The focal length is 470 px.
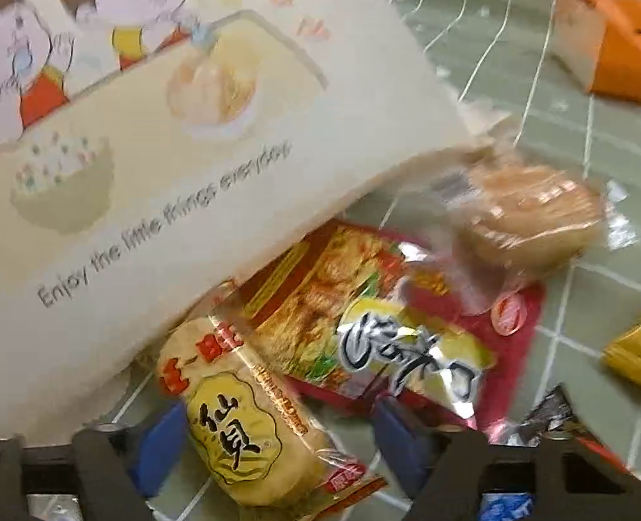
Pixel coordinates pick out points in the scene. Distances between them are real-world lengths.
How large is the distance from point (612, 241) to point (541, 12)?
0.353 metres

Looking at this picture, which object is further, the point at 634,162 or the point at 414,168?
the point at 634,162

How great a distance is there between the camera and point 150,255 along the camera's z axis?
0.572ft

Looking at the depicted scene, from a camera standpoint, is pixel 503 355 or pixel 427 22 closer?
pixel 503 355

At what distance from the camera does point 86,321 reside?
16.2 cm

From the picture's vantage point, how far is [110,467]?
0.072 metres

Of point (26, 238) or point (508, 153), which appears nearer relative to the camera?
point (26, 238)

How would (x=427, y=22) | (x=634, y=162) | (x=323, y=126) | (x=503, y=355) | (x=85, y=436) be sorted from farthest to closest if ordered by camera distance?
1. (x=427, y=22)
2. (x=634, y=162)
3. (x=323, y=126)
4. (x=503, y=355)
5. (x=85, y=436)

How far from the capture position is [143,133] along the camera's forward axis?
0.553 feet

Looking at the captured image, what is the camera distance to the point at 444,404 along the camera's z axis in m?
0.162

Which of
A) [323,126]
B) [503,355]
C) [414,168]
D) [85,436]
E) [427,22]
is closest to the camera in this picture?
[85,436]

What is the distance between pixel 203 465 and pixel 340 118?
16.1 cm

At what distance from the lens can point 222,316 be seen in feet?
0.586

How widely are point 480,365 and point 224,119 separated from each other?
0.458ft

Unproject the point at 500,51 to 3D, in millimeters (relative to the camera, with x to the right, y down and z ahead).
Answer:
(170, -196, 394)

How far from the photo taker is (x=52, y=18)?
14.5 centimetres

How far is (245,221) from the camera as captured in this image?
0.196 meters

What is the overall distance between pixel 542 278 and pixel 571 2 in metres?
0.296

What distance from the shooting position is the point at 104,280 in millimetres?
165

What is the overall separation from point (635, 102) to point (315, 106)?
0.316 meters

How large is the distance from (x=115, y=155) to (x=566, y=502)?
17.3 centimetres

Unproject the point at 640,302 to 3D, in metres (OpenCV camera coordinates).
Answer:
(0.163, 0.018, 0.202)

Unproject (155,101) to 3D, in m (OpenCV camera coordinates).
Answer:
(-0.062, -0.062, 0.170)
